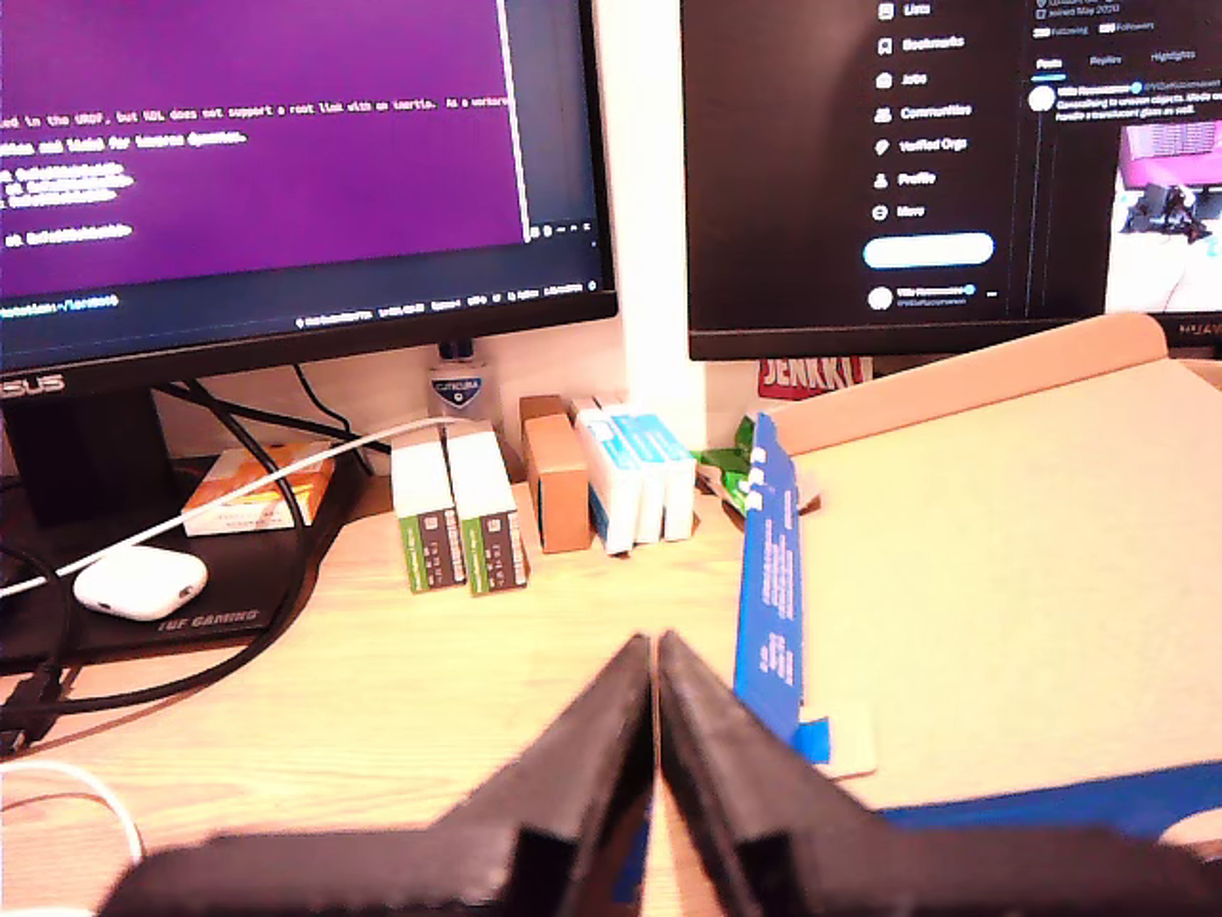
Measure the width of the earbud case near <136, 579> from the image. I'd put it at 6.1 cm.
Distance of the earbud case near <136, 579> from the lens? Its depth is about 45.1 cm.
